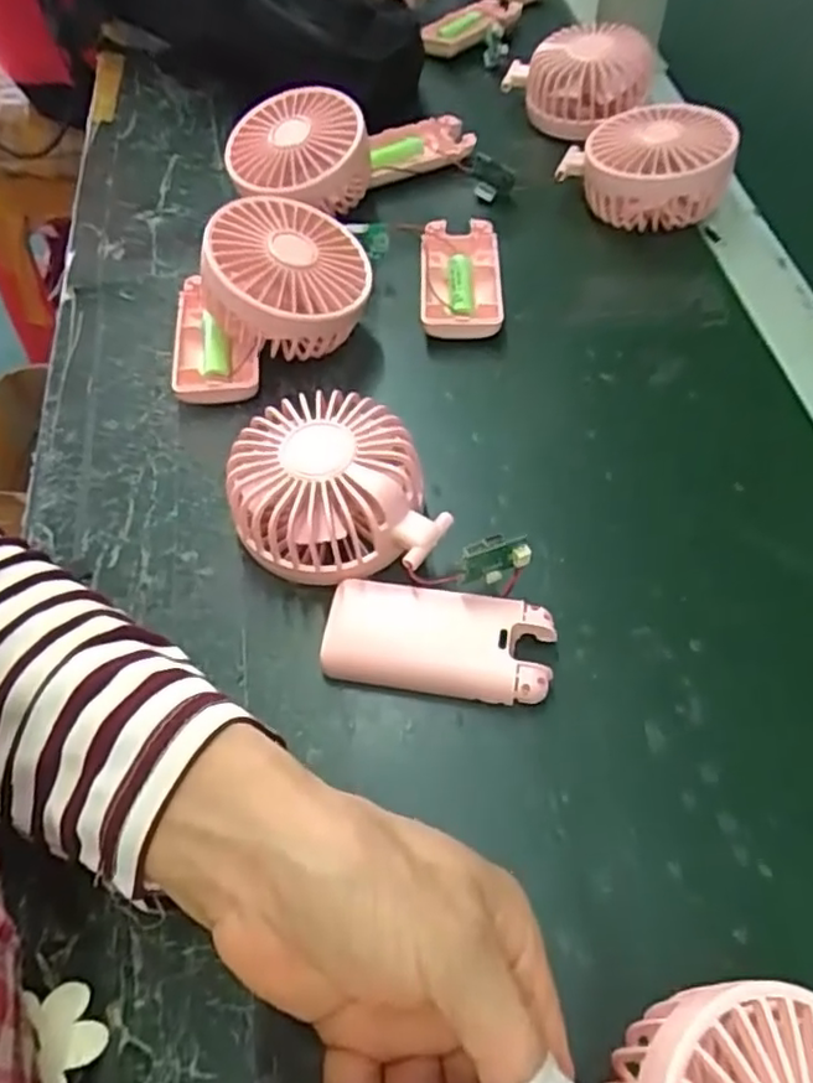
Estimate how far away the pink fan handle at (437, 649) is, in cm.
31.9
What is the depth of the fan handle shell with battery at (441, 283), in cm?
44.9
